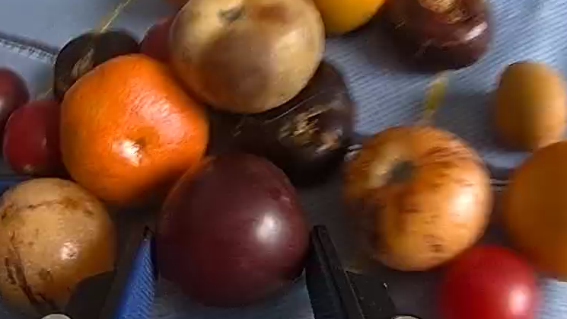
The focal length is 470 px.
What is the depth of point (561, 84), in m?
0.117
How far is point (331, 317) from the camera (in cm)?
8.8
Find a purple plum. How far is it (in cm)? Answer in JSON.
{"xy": [232, 226], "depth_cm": 10.5}
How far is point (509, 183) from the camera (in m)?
0.108
